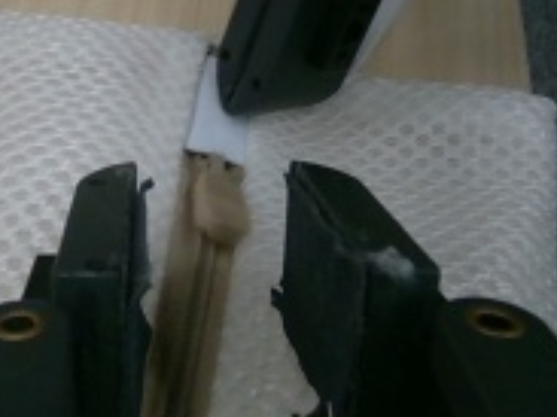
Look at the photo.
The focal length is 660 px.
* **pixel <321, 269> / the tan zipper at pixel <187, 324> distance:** 34mm.
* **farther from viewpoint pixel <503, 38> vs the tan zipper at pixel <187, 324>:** Pixel <503, 38>.
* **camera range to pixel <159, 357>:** 107mm.
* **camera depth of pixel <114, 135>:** 135mm.
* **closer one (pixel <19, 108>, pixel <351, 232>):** Pixel <351, 232>.
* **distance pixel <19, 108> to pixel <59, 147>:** 18mm.
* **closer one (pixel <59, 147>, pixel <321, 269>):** Pixel <321, 269>.
